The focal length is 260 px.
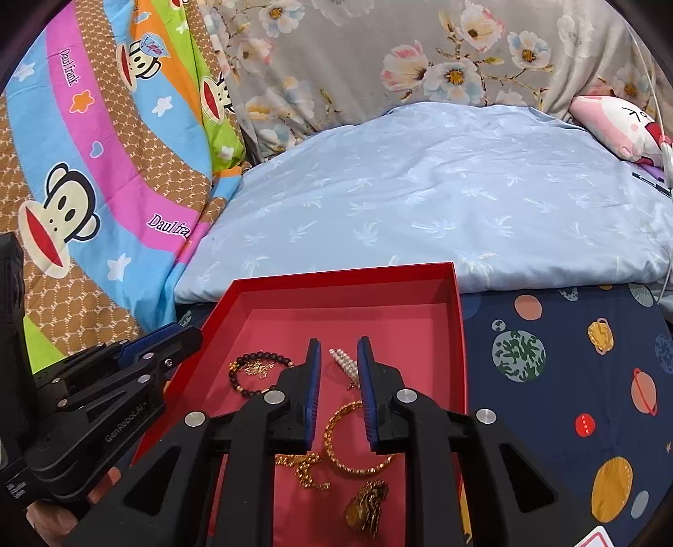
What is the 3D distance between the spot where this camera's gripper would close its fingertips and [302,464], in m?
0.11

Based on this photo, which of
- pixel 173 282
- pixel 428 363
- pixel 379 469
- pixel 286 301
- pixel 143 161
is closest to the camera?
pixel 379 469

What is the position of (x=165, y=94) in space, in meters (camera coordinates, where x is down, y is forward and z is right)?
(-0.530, 0.461, -0.483)

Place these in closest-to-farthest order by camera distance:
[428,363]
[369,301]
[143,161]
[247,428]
[247,428] < [428,363] < [369,301] < [143,161]

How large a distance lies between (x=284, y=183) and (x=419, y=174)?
12.41 inches

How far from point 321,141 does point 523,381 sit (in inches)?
34.35

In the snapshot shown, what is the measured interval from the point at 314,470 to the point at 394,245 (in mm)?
228

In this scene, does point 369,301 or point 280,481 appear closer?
point 280,481

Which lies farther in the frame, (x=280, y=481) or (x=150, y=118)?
(x=150, y=118)

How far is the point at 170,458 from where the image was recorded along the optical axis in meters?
0.05

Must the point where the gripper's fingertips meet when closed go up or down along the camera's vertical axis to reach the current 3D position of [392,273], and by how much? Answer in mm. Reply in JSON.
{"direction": "up", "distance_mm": 46}

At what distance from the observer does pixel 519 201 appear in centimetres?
27.7

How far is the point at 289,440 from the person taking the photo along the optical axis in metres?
0.07

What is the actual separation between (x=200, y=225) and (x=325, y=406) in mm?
445

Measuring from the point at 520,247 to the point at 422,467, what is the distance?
24.6cm

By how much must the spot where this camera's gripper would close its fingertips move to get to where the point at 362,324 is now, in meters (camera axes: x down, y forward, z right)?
(0.003, 0.121, 0.023)

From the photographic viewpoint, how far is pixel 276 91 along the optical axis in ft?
2.54

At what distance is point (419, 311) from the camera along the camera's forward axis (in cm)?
24.0

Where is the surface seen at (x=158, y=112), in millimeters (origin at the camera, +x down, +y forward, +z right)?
(-464, 462, -486)

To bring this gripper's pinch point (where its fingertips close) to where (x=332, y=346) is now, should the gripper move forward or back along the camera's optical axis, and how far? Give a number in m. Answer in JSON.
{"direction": "forward", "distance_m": 0.111}

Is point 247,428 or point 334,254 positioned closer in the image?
point 247,428

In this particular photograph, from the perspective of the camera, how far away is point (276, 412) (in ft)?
0.24

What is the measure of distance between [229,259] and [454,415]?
36.2 cm

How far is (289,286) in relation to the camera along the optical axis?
27.2 centimetres

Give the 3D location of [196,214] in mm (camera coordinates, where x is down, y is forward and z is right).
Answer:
(-145, 475, -296)

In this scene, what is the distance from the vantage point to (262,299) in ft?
0.96

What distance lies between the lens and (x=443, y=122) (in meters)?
0.65
